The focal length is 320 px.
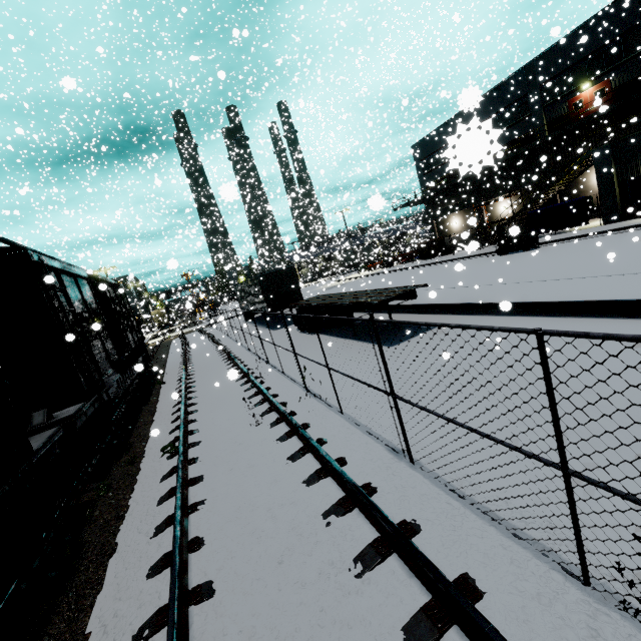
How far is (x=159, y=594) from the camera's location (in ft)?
11.1

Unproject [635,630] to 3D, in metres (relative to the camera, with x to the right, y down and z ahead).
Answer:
(2.04, 2.01, 2.08)

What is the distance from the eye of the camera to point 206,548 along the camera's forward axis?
3820mm

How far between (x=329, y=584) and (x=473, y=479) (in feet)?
6.52

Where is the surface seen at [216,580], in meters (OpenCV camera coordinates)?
(-1.08, 2.70, 3.33)

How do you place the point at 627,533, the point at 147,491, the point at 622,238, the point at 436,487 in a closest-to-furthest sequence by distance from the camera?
the point at 627,533 < the point at 436,487 < the point at 147,491 < the point at 622,238

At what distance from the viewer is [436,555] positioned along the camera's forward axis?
290cm

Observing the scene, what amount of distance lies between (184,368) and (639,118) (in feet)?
119

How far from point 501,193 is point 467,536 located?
3898 cm

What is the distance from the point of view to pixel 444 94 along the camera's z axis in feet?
26.6

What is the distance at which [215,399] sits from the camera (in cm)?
952

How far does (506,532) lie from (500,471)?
3.03 feet

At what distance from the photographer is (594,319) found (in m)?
8.06

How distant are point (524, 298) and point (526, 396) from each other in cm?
551

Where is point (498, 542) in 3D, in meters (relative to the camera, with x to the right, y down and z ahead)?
(1.60, 1.99, 2.88)

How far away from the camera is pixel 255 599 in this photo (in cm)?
302

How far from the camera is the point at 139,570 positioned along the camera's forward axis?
3.86 meters

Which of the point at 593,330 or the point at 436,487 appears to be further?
the point at 593,330

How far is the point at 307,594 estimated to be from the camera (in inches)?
116

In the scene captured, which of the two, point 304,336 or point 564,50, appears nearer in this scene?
point 304,336

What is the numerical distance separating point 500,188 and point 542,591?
3939 centimetres

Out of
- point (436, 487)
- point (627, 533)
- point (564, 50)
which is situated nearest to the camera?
point (627, 533)

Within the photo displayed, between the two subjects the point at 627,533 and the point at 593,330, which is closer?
the point at 627,533
